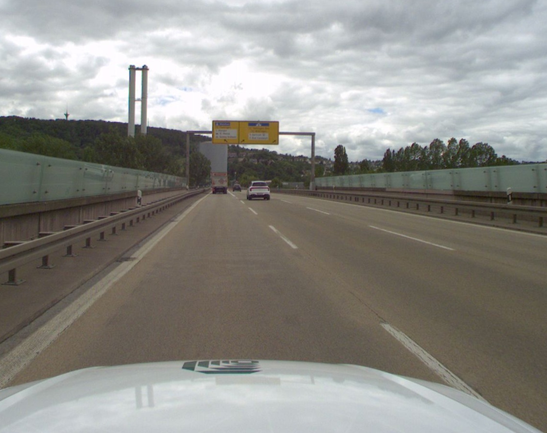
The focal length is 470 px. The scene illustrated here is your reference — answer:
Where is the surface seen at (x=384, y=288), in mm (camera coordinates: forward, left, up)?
(7107, -1536, -1005)

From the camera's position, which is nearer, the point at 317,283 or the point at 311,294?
the point at 311,294

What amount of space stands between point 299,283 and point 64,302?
3438mm

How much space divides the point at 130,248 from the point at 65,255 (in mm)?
2109

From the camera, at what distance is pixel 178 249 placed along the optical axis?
10.9 meters

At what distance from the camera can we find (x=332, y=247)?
1154 centimetres

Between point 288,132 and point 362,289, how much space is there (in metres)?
50.7

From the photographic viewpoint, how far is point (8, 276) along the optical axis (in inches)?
265

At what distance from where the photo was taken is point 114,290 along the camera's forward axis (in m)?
6.65

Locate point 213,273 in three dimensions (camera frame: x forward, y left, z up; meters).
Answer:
(8.14, 1.09, -0.97)

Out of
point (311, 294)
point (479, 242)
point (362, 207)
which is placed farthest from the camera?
point (362, 207)

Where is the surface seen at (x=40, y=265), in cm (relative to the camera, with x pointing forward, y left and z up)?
(779, 408, -84)

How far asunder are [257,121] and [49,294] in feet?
169

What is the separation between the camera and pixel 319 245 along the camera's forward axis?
11.8 m

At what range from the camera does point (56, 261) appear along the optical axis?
832 cm

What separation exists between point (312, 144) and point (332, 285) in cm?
5078

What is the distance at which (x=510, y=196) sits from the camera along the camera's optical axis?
19277 millimetres

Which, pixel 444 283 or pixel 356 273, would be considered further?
pixel 356 273

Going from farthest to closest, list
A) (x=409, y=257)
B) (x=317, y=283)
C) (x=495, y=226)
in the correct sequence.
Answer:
(x=495, y=226) > (x=409, y=257) > (x=317, y=283)

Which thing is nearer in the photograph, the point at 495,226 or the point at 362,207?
the point at 495,226

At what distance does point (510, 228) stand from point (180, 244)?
10.6 m

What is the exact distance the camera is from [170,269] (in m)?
8.39

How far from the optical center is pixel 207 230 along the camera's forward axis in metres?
15.3
